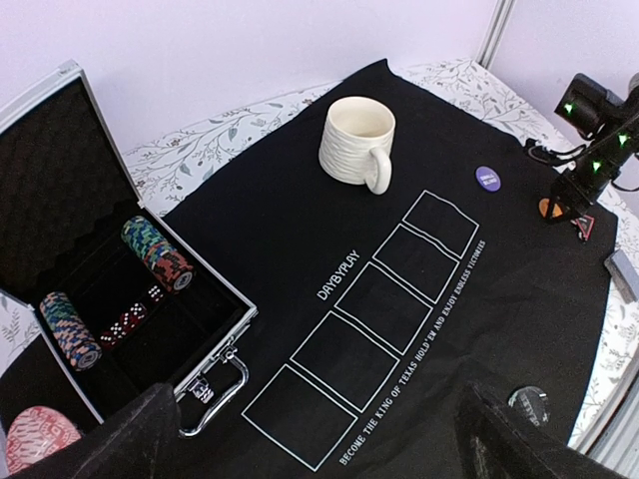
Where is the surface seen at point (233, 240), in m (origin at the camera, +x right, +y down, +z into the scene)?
(-0.102, 0.007, 0.407)

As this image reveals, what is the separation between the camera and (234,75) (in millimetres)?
491

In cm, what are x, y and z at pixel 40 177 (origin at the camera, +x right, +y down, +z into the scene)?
(-26.4, -5.6, 24.8)

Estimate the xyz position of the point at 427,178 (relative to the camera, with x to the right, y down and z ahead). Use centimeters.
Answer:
(16.6, -8.5, 48.5)

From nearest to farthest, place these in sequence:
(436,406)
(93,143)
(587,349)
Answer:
1. (93,143)
2. (436,406)
3. (587,349)

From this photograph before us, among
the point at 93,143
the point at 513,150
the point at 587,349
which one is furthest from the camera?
the point at 513,150

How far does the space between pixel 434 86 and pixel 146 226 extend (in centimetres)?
59.7

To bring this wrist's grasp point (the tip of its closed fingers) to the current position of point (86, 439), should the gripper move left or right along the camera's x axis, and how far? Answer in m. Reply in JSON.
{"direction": "left", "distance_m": 0.054}

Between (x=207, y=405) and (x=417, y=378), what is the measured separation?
221 mm

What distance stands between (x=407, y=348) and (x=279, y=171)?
0.949ft

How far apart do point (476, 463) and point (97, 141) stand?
0.376 meters

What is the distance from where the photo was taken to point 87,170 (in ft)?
0.973

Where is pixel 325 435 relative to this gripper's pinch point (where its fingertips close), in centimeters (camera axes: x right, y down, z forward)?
(0.9, 14.6, 20.3)

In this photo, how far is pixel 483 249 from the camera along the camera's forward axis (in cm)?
42.3

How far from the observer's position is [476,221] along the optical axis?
449 millimetres

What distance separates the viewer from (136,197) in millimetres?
377

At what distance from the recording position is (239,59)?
1.546ft

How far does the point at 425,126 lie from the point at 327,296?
35.9cm

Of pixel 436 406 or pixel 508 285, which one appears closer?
pixel 436 406

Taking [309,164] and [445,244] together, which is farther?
[309,164]

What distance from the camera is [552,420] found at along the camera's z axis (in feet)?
0.984

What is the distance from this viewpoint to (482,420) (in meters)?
0.076

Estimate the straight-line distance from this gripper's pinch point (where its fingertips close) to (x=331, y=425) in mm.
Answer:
250

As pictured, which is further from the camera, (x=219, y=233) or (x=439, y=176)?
(x=439, y=176)

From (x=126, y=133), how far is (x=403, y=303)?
1.538 feet

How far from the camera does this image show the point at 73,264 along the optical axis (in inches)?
13.07

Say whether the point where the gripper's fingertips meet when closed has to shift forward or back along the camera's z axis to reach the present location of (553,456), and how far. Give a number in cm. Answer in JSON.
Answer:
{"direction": "back", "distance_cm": 4.4}
